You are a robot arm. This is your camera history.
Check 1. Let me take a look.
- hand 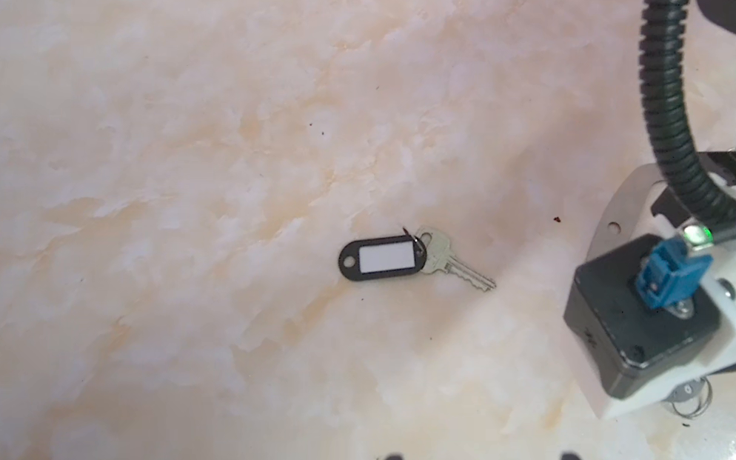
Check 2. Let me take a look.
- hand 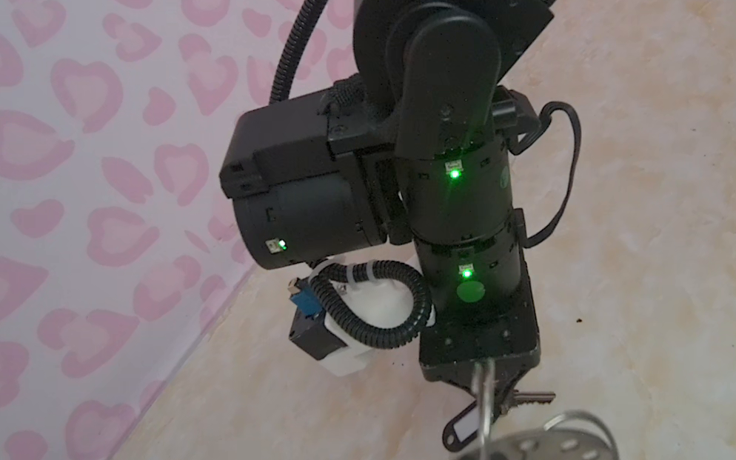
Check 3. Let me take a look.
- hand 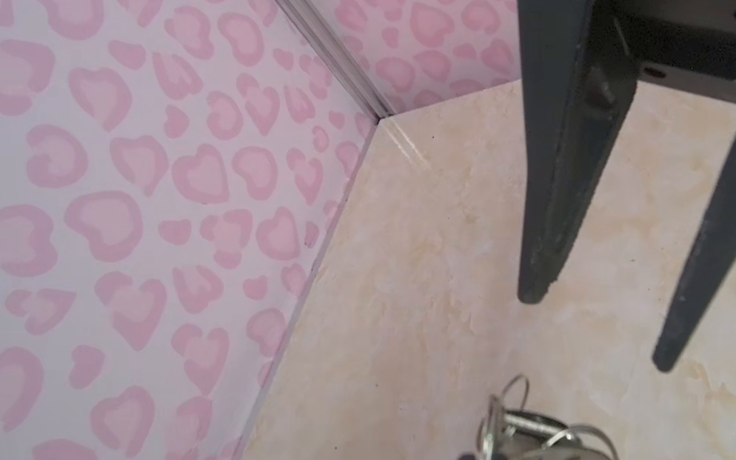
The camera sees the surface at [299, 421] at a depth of 0.61 meters.
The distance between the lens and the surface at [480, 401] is 0.47 meters.
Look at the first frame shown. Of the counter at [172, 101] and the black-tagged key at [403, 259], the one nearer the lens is the black-tagged key.
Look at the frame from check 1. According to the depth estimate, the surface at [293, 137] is 0.32 meters from the camera.
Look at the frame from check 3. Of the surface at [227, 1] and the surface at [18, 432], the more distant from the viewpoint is the surface at [227, 1].
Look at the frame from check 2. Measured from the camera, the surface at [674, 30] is 0.50 meters away.
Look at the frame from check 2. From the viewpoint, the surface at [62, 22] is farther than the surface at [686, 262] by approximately 0.19 meters.
